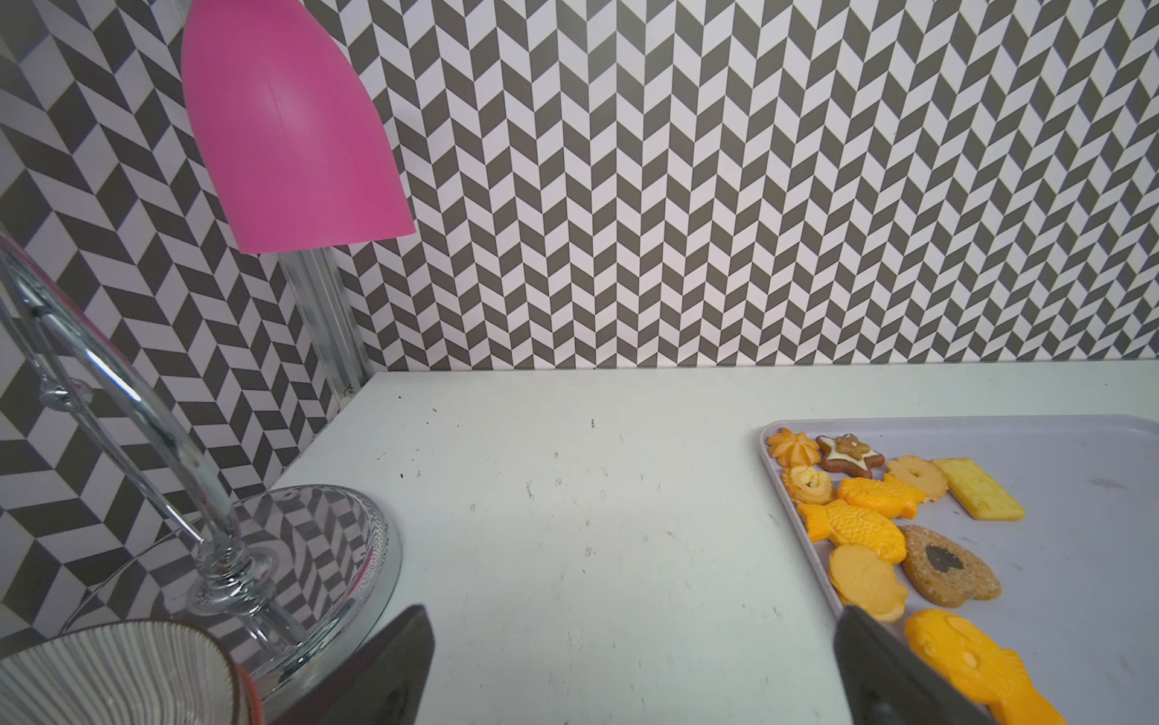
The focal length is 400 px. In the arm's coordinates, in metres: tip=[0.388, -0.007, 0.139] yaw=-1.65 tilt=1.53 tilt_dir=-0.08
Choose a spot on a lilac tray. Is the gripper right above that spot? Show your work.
Lilac tray: at (1072, 560)
Spot straight below the gripper: below the image
Offset right in the image ~ 0.305 m
Offset up in the image ~ 0.118 m
Image right, in the arm's axes = (cos(yaw), sin(yaw)) = (cos(-1.65), sin(-1.65)) = (-0.079, -0.997)
Image up, in the arm's axes = (-sin(yaw), cos(yaw)) = (0.997, -0.079)
Move = offset right * image right + offset up * image up = 0.305 * (-0.079, -0.997) + 0.118 * (0.997, -0.079) = (0.094, -0.313) m
Goal = tip + move = (0.388, -0.007) + (0.094, -0.313) = (0.482, -0.320) m
Distance to move = sqrt(0.094**2 + (-0.313)**2) = 0.327 m
Lined up (within 0.02 m)? 0.327 >= 0.02, so no
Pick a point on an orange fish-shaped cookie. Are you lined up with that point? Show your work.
Orange fish-shaped cookie: at (839, 522)
Spot straight below the gripper: below the image
Offset right in the image ~ 0.159 m
Offset up in the image ~ 0.143 m
Image right, in the arm's axes = (cos(yaw), sin(yaw)) = (cos(-1.65), sin(-1.65)) = (-0.079, -0.997)
Image up, in the arm's axes = (-sin(yaw), cos(yaw)) = (0.997, -0.079)
Move = offset right * image right + offset up * image up = 0.159 * (-0.079, -0.997) + 0.143 * (0.997, -0.079) = (0.130, -0.170) m
Goal = tip + move = (0.388, -0.007) + (0.130, -0.170) = (0.518, -0.177) m
Distance to move = sqrt(0.130**2 + (-0.170)**2) = 0.214 m
Lined up (within 0.02 m)? 0.214 >= 0.02, so no
